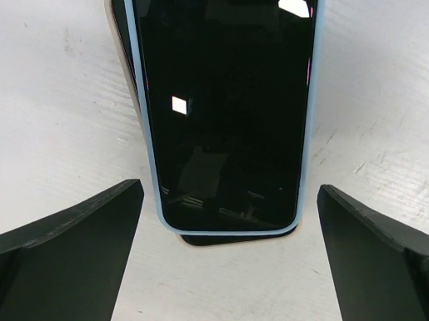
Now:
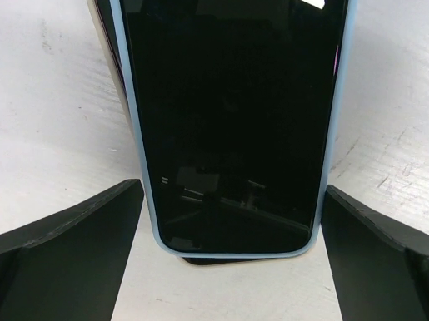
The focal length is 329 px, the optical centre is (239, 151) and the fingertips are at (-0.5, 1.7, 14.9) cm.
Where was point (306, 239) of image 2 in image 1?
[291, 216]
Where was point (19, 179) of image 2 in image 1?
[39, 167]
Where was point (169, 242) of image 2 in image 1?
[171, 220]
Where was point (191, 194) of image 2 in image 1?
[191, 176]
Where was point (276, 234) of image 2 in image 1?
[264, 211]
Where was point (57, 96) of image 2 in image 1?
[75, 92]
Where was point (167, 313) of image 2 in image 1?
[168, 297]
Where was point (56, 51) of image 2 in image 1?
[76, 54]
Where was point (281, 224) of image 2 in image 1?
[269, 201]
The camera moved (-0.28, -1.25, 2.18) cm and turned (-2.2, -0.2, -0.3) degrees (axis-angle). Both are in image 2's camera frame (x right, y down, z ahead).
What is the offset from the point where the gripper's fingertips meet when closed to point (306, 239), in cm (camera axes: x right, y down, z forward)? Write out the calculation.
Match in image 1: (291, 216)
Lens distortion: small
Without the rotation = (291, 216) rotated by (2.2, 0.2, 0.3) degrees = (292, 203)
Parallax in y = 203 − 239 = -36 px
Pixels from centre = 203 − 151 = 52 px
Depth = (focal length × move down − pixels from centre × move ahead) ÷ parallax = (329 × (-1.25) − 52 × 2.18) ÷ (-36) = (-411.25 − 113.36) ÷ (-36) = -524.61 ÷ (-36) = 14.6 cm
Right of the camera = (x − centre x) × depth ÷ focal length = (306 − 239) × 14.6 ÷ 329 = 3.0 cm
Down from the camera = (y − centre y) × depth ÷ focal length = (239 − 151) × 14.6 ÷ 329 = 3.9 cm
Offset = (right, down, depth) − fingertips = (3.0, 3.9, 14.6) − (-0.5, 1.7, 14.9) = (3.5, 2.2, -0.3) cm
Between the fingers? maybe
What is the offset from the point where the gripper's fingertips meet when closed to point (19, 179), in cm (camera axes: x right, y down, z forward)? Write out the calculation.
Match in image 1: (39, 167)
Lens distortion: small
Without the rotation = (39, 167) rotated by (2.2, 0.2, 0.3) degrees = (41, 153)
Parallax in y = 153 − 179 = -26 px
Pixels from centre = 153 − 151 = 2 px
Depth = (focal length × move down − pixels from centre × move ahead) ÷ parallax = (329 × (-1.25) − 2 × 2.18) ÷ (-26) = (-411.25 − 4.36) ÷ (-26) = -415.61 ÷ (-26) = 16.0 cm
Right of the camera ≈ -10.9 cm
Down from the camera ≈ 1.4 cm
Offset = (right, down, depth) − fingertips = (-10.9, 1.4, 16.0) − (-0.5, 1.7, 14.9) = (-10.4, -0.3, 1.1) cm
Between the fingers? no
